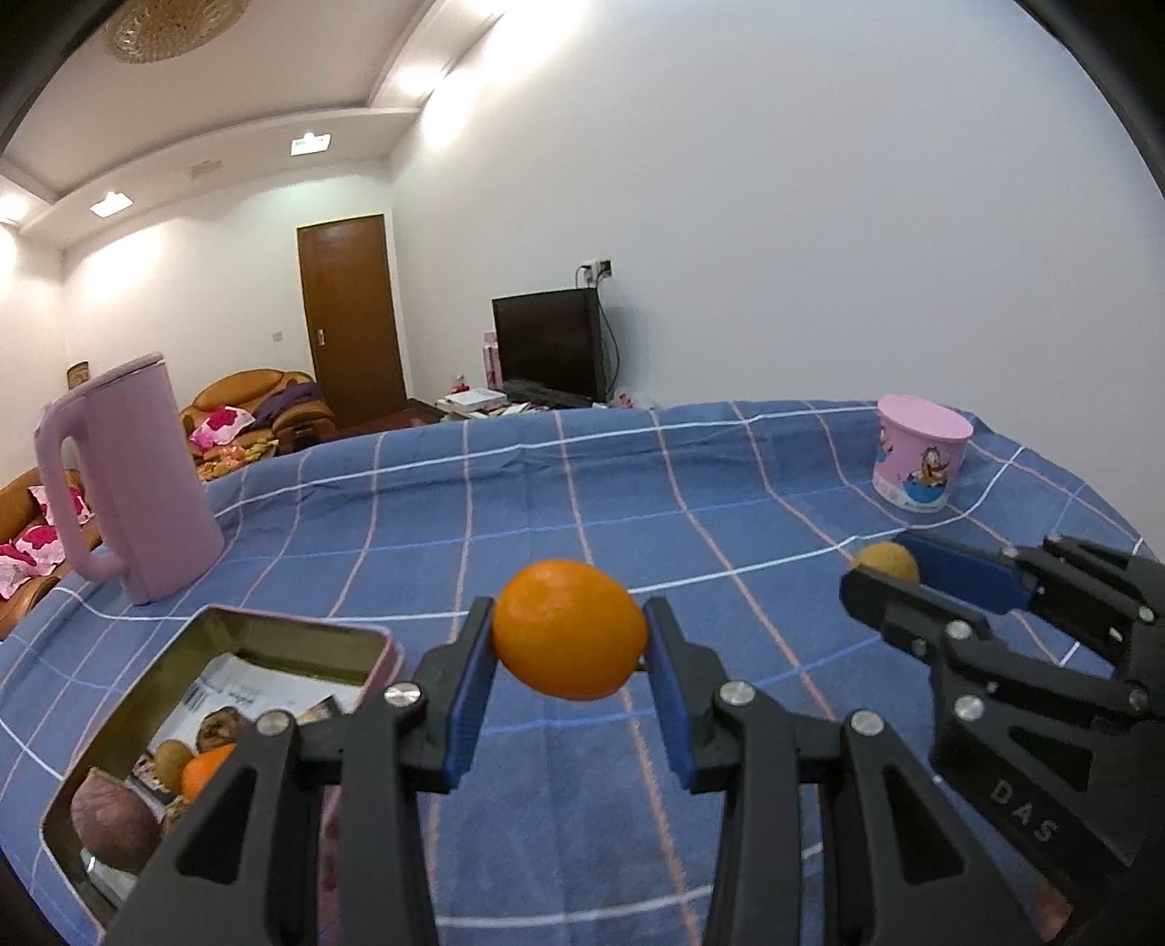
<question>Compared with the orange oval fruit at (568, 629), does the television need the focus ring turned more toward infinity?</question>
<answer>yes</answer>
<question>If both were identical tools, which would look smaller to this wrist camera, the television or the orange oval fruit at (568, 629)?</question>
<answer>the television</answer>
